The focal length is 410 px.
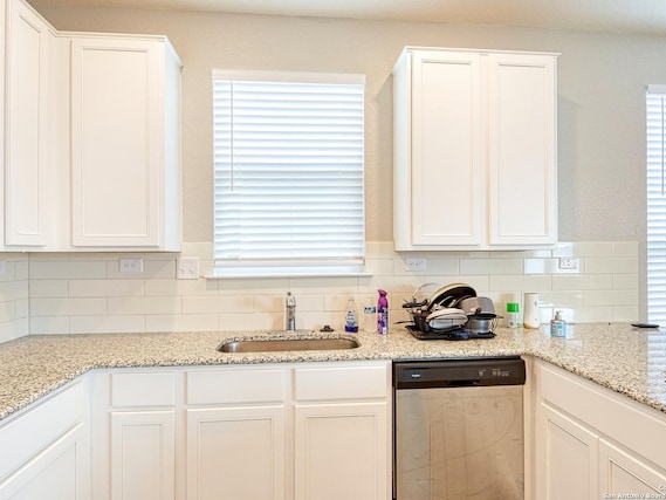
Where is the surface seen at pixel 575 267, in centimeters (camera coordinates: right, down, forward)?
(152, 11, 254)

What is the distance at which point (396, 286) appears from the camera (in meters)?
2.44

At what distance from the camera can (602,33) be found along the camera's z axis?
256cm

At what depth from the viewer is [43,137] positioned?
6.28ft

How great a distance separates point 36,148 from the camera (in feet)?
6.12

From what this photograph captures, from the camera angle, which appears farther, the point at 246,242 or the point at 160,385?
the point at 246,242

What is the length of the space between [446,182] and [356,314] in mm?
892

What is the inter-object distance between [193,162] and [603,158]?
252 centimetres

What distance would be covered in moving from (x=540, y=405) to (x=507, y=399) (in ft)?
0.46

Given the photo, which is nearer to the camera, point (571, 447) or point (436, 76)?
point (571, 447)

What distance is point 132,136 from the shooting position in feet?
6.63

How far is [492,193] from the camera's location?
2187 millimetres

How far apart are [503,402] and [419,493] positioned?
0.56 m

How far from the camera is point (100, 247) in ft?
6.63

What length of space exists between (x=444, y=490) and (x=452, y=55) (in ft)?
6.99

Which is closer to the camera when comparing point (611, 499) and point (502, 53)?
point (611, 499)

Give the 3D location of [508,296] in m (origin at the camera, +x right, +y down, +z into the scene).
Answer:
(1.08, 0.29, 2.49)

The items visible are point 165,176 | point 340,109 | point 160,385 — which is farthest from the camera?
point 340,109

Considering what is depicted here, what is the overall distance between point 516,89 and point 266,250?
5.40 feet

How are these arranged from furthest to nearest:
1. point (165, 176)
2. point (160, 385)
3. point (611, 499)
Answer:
point (165, 176), point (160, 385), point (611, 499)

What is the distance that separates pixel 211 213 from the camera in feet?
7.78

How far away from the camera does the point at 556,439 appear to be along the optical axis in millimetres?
1717

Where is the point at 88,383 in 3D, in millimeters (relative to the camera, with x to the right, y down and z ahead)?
(-1024, 559, 1717)
